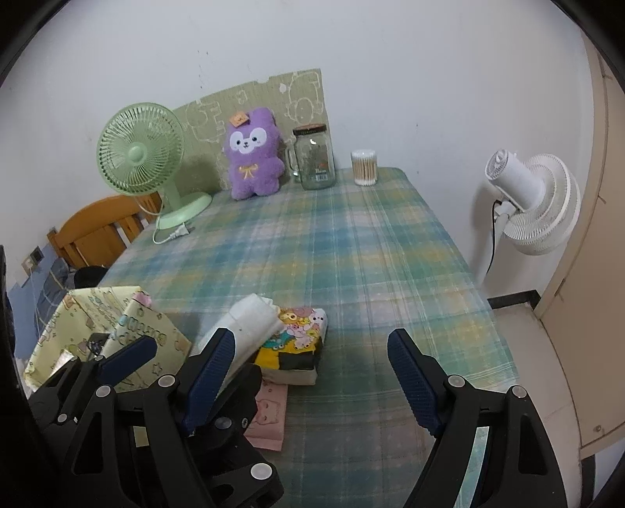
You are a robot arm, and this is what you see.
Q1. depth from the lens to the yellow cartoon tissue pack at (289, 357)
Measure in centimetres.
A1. 18.5

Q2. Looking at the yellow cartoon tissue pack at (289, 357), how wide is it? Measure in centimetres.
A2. 4.7

